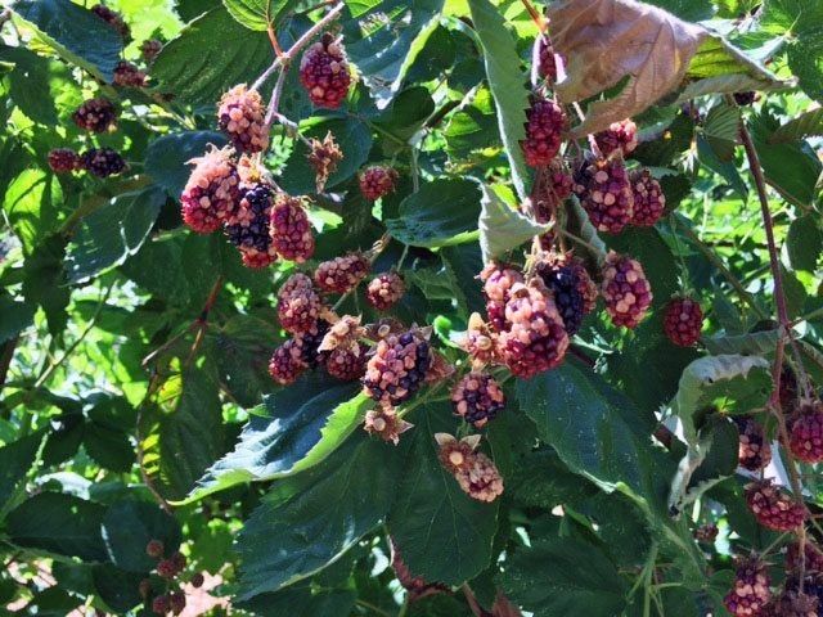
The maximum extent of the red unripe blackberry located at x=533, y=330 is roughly 25 millimetres.
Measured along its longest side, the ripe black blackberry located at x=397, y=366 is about 23 millimetres.
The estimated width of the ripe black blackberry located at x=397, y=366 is 16 millimetres.
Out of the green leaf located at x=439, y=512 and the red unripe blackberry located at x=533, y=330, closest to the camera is the red unripe blackberry.
